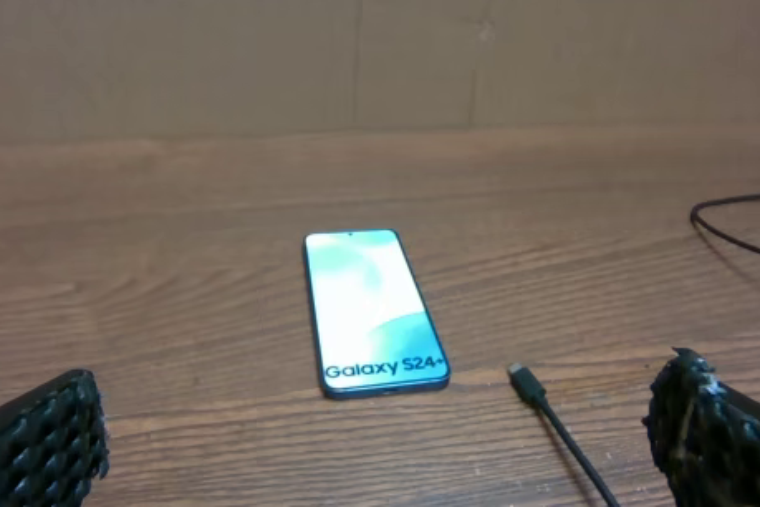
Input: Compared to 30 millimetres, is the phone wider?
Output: Yes
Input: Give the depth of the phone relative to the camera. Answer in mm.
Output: 316 millimetres or so.
